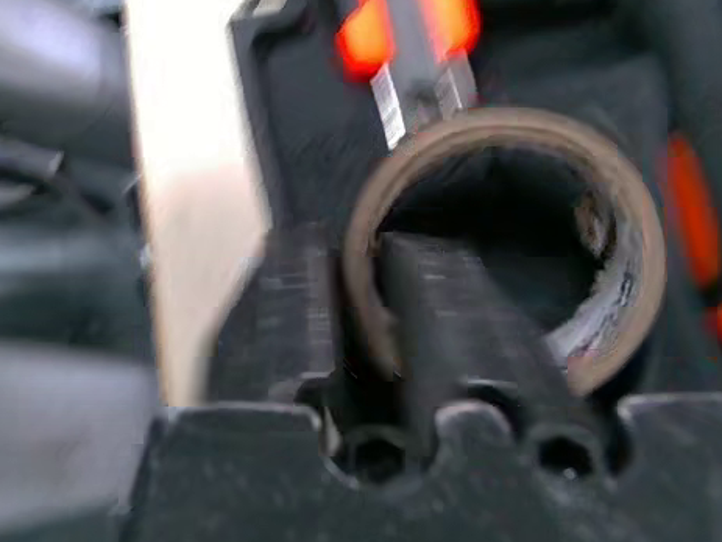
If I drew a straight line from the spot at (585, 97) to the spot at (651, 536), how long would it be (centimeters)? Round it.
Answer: 10 cm.
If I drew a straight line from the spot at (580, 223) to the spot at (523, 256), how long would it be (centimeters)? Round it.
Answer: 1 cm.
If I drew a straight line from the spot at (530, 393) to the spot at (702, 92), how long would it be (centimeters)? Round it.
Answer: 10 cm.
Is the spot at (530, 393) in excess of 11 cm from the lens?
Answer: No.
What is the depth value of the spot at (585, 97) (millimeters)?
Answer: 128 mm.
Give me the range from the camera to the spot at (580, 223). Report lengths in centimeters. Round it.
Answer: 11 cm.
